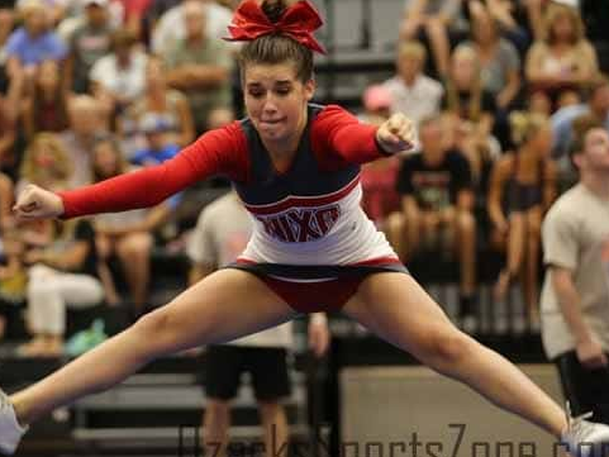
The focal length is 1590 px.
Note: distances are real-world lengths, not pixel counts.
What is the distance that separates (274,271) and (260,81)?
31.4 inches

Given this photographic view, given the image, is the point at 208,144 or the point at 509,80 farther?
the point at 509,80

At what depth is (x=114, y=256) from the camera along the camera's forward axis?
12.4 m

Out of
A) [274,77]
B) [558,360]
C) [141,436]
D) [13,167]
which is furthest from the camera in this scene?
[13,167]

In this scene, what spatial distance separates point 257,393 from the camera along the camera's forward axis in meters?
9.88

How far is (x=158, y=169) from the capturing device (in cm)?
603

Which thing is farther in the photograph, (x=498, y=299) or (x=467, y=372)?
(x=498, y=299)

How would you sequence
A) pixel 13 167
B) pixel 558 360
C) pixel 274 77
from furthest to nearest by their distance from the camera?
pixel 13 167 → pixel 558 360 → pixel 274 77

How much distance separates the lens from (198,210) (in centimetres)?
1289

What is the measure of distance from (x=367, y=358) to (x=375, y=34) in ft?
17.6

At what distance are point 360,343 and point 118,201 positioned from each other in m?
5.97

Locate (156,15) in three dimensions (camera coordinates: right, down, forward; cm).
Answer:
(-139, -199, 1490)

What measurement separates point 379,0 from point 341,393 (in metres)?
6.71

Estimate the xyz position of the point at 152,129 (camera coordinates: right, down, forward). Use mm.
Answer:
(-1229, -799, 12887)

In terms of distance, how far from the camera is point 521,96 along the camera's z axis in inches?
524

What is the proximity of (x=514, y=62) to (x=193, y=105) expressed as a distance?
2759mm

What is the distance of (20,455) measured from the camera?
11623mm

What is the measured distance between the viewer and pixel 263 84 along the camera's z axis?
6166 mm

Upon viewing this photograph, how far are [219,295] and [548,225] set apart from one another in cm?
250

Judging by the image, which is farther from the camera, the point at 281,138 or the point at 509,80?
the point at 509,80

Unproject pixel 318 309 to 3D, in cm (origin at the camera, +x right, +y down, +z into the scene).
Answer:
(6, 33, 648)

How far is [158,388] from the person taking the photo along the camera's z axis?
11.9 m

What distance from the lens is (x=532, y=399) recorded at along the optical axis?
6.14m
